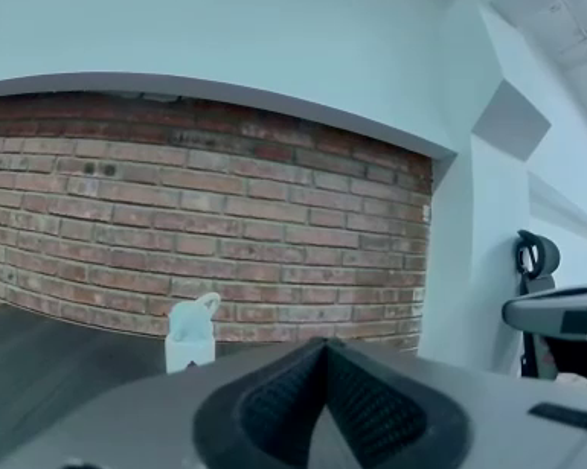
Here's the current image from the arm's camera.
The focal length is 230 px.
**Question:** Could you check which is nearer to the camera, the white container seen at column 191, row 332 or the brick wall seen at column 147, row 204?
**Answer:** white container

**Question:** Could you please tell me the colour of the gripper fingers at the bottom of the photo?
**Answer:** Black or dark grey

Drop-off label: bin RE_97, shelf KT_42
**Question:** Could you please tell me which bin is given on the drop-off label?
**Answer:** RE_97

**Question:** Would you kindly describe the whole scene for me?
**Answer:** The camera looks across a greyish table, with dark gripper fingers reaching in from the bottom edge. A small pale item stands near the far side of the table, in front of a wall with exposed masonry. Plain painted surfaces frame the view above and to the right, where some dark equipment is partly visible.

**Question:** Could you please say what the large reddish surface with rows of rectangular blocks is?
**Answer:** It is a brick wall.

